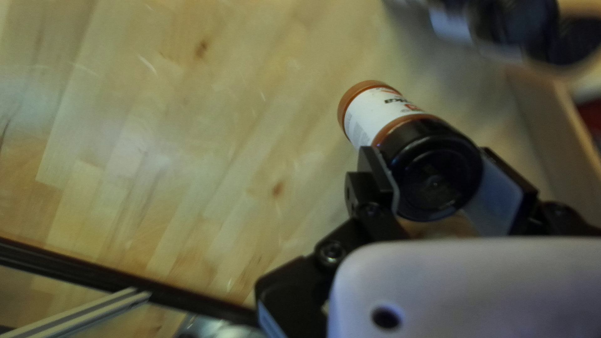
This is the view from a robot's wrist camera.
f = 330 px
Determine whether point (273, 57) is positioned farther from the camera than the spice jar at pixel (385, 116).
yes
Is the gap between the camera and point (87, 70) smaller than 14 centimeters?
no
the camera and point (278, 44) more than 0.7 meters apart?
no
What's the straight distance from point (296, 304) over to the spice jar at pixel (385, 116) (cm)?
10.9
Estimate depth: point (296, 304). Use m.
0.090
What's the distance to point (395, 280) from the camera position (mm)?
71
